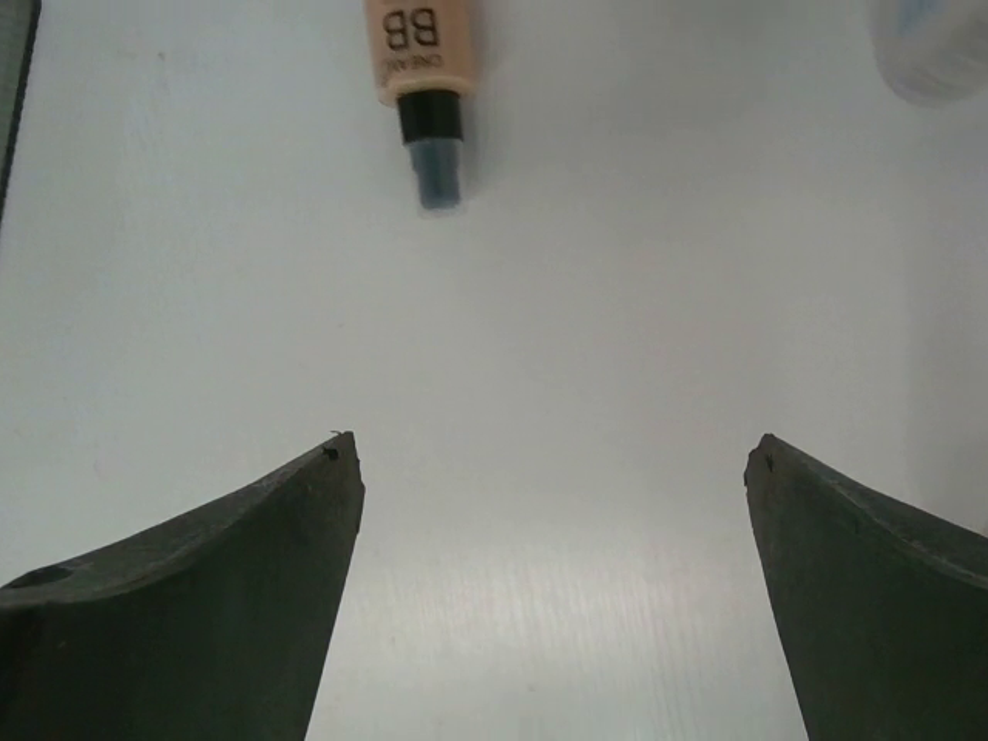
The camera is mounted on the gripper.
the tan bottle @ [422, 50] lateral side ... left
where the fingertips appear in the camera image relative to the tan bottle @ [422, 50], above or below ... below
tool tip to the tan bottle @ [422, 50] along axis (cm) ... 14.8
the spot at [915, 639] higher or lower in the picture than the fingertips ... lower
